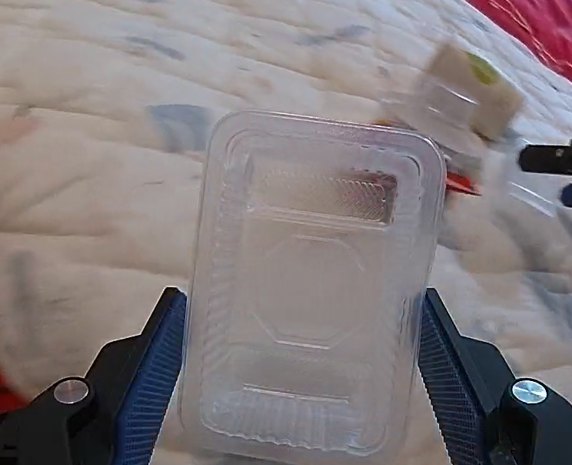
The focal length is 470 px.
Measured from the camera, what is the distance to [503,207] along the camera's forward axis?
0.33m

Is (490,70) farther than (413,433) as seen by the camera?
Yes

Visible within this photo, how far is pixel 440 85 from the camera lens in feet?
1.06

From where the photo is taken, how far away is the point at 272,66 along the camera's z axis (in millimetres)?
365

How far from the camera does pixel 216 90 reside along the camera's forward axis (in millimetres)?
312

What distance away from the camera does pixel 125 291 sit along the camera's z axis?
0.20 m

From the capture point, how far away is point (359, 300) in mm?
116

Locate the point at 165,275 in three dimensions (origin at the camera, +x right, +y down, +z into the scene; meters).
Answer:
(-0.054, 0.020, 0.207)

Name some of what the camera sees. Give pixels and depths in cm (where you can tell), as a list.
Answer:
- clear plastic clamshell box (310, 288)
- white quilt (66, 81): 25.8 cm

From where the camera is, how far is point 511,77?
52.3 cm

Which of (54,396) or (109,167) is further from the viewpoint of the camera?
(109,167)

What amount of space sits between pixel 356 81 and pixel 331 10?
129 millimetres

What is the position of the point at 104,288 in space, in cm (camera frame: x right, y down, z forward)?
(-7.9, 2.6, 19.6)

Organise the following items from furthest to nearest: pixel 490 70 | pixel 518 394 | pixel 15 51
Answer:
pixel 490 70
pixel 15 51
pixel 518 394

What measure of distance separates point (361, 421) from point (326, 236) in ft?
0.19

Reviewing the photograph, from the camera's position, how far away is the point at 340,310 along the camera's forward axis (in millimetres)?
116

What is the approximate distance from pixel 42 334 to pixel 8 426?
0.13 m
